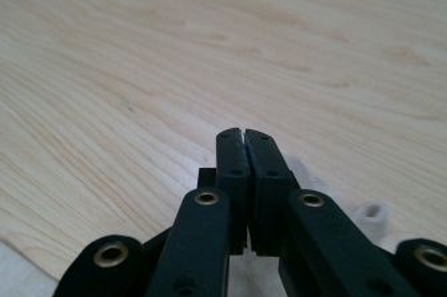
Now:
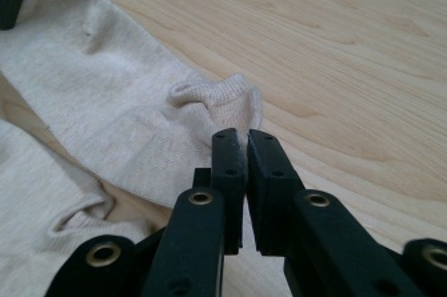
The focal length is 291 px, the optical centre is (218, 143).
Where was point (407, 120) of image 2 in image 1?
[412, 177]
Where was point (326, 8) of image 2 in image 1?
[314, 46]
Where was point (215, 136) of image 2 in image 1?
on the gripper
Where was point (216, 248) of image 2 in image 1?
on the gripper
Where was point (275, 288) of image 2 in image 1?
out of view
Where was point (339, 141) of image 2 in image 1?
hidden
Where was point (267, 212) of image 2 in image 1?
on the gripper
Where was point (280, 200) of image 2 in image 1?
on the gripper
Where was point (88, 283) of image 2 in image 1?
on the gripper
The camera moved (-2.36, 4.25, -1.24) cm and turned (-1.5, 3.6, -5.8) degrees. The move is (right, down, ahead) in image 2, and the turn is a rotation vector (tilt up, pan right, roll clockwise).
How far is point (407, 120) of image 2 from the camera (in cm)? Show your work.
In image 1: (412, 177)
Lens distortion: small
Corrected for the turn = (412, 177) rotated by (1.5, -3.6, 5.8) degrees = (382, 186)
Disparity in y = 186 − 120 = 66 px
Pixels from centre = 186 − 143 = 43 px
Depth = (focal length × move down − pixels from centre × move ahead) ÷ disparity = (291 × 4.25 − 43 × (-1.24)) ÷ 66 = (1236.75 − (-53.32)) ÷ 66 = 1290.07 ÷ 66 = 19.5 cm
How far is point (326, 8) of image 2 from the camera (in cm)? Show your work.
In image 1: (314, 46)
Lens distortion: small
Corrected for the turn = (314, 46) rotated by (1.5, -3.6, 5.8) degrees = (304, 49)
Disparity in y = 49 − 8 = 41 px
Pixels from centre = 49 − 143 = -94 px
Depth = (focal length × move down − pixels from centre × move ahead) ÷ disparity = (291 × 4.25 − (-94) × (-1.24)) ÷ 41 = (1236.75 − 116.56) ÷ 41 = 1120.19 ÷ 41 = 27.3 cm
